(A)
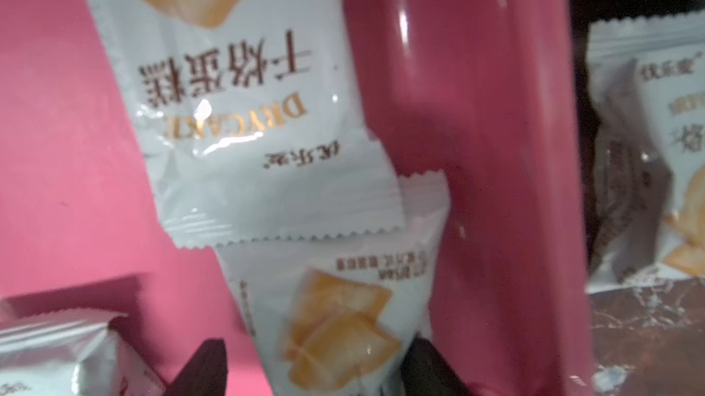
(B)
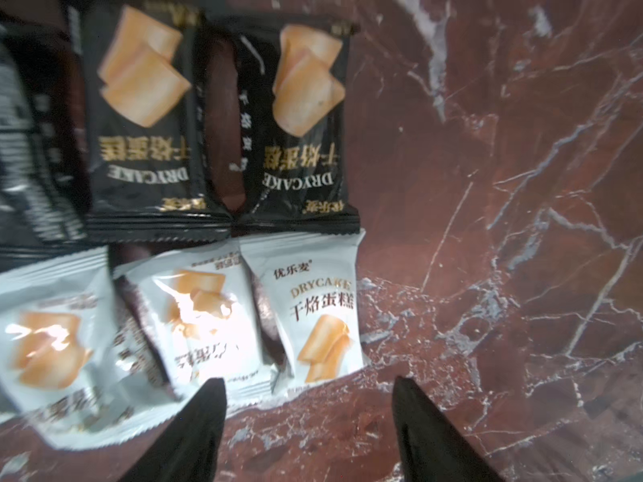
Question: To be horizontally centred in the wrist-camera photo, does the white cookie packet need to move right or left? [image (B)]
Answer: right

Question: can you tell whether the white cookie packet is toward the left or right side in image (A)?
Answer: right

